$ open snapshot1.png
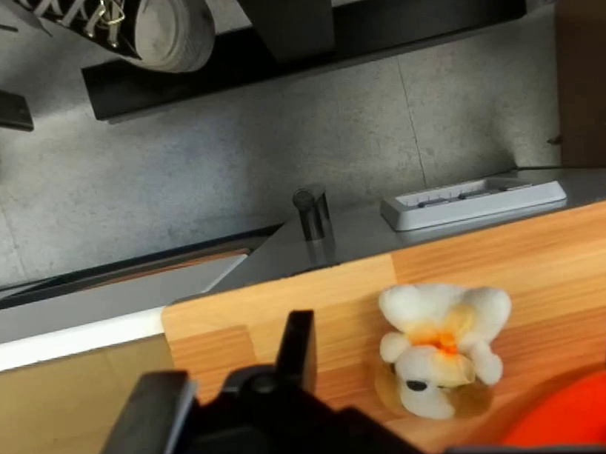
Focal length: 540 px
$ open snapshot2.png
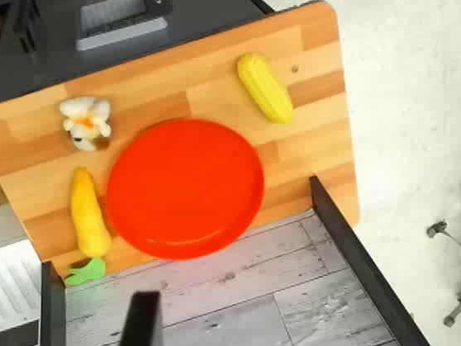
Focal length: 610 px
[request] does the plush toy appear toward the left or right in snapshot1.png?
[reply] right
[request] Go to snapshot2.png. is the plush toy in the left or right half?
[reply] left
